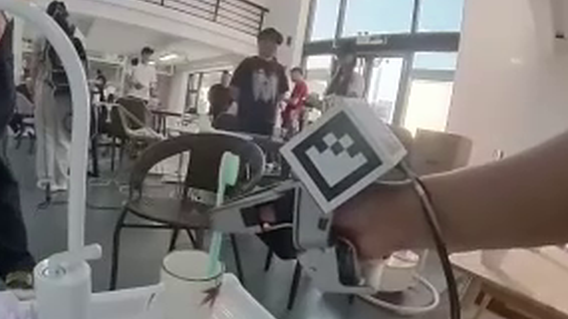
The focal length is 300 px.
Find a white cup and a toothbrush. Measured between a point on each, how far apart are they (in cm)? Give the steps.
White cup: at (192, 292), depth ≈ 33.1 cm
Toothbrush: at (214, 260), depth ≈ 36.8 cm
Offset across the image ≈ 3.6 cm
Depth offset = 36.8 − 33.1 = 3.7 cm
Distance = √(offset across the image² + depth offset²) = √(3.6² + 3.7²) = 5.2 cm
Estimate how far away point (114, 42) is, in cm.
507.1
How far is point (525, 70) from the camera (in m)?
2.857
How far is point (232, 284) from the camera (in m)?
0.466
